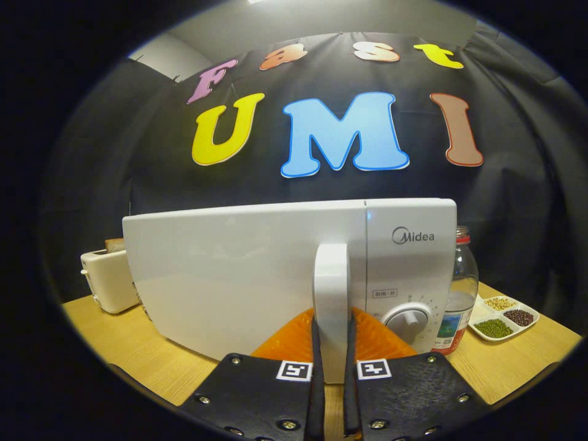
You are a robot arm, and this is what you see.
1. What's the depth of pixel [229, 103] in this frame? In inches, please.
25.1 in
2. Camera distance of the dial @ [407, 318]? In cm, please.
11.7 cm
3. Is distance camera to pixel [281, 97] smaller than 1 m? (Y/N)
Y
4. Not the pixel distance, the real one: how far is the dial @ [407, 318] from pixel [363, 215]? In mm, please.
98 mm
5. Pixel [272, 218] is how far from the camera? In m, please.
0.143 m
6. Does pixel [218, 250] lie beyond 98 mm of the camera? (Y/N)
Y
